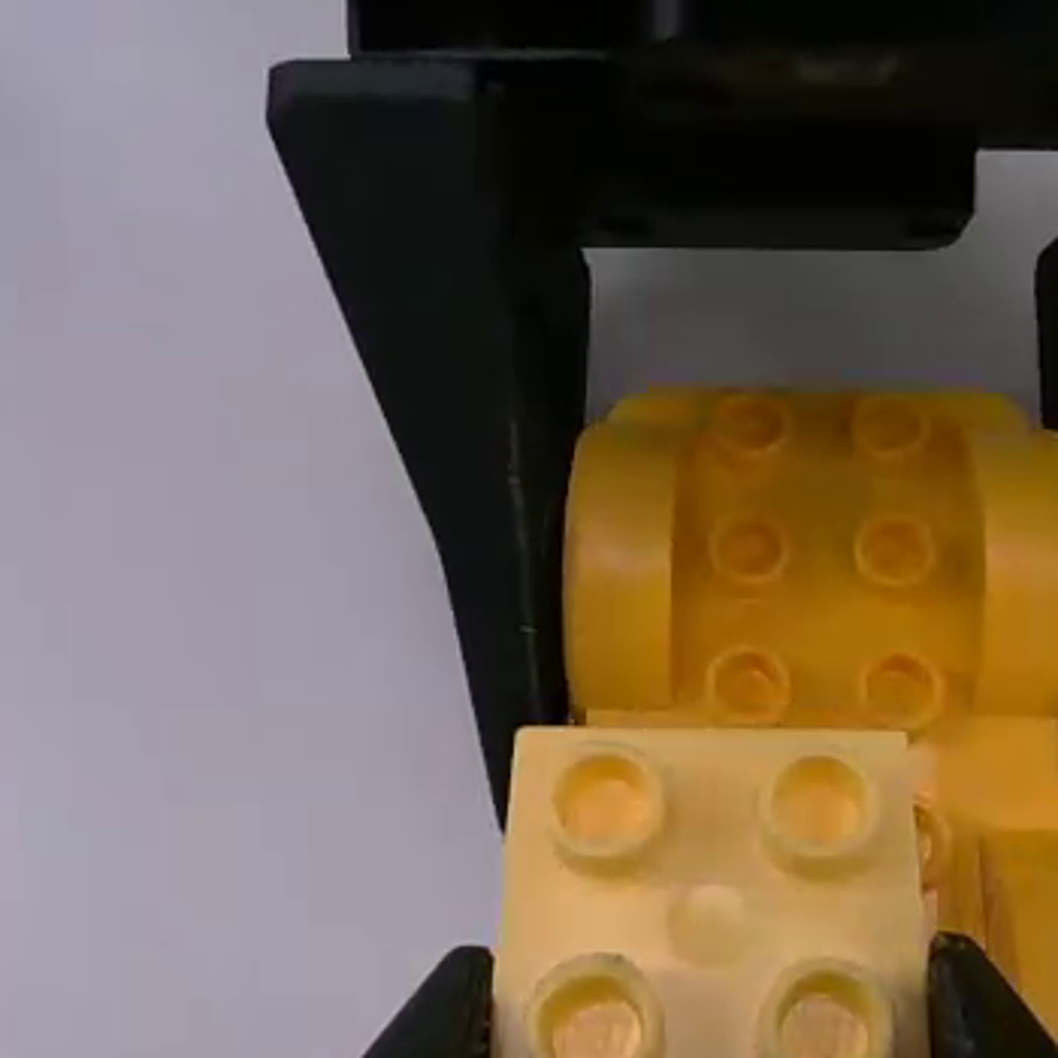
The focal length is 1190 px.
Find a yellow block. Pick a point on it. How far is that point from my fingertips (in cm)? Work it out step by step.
Where the fingertips would meet: pixel (707, 1011), depth ≈ 9.5 cm
Yellow block: pixel (711, 1053), depth ≈ 8.5 cm
Forward = object depth - fingertip depth = 8.5 - 9.5 = -1.0 cm
Right of the fingertips ≈ 0.0 cm
Down from the fingertips ≈ 0.0 cm
Total distance = √(forward² + right² + down²) = √((-1.0)² + 0.0² + 0.0²) = 1.0 cm
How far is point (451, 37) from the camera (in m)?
0.116
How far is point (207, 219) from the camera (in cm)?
19.4
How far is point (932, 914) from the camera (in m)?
0.120
